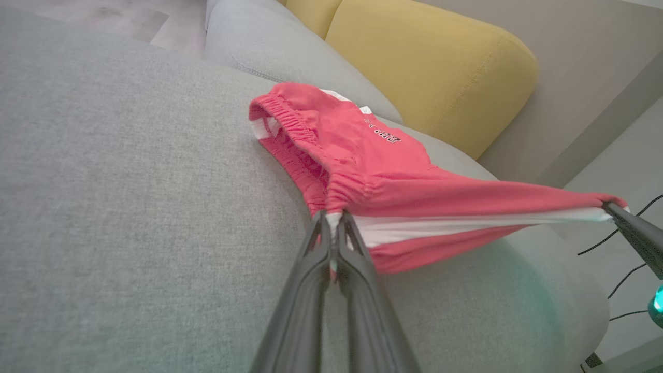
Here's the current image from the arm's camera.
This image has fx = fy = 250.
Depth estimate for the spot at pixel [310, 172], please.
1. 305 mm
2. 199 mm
2.

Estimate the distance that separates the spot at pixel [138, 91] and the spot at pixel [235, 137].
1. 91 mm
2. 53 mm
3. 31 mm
1.

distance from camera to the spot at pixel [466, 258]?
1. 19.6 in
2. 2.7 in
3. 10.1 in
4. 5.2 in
3.

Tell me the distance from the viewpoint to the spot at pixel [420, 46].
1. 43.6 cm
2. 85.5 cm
2.

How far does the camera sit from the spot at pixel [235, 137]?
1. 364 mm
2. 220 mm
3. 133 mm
2.

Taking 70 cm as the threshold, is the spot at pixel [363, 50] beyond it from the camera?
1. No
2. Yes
2.

